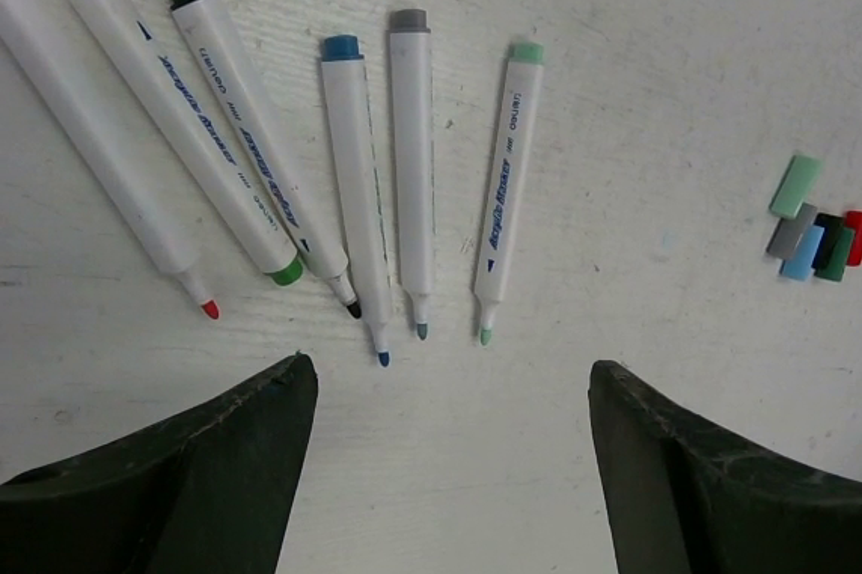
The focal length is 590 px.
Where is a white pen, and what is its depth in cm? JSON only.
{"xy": [342, 65], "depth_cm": 17.4}
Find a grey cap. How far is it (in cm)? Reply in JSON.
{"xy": [410, 20], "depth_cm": 18.1}
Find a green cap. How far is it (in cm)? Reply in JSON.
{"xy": [287, 276], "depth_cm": 18.8}
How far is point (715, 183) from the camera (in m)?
0.277
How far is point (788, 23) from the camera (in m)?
0.265
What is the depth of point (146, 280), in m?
0.178
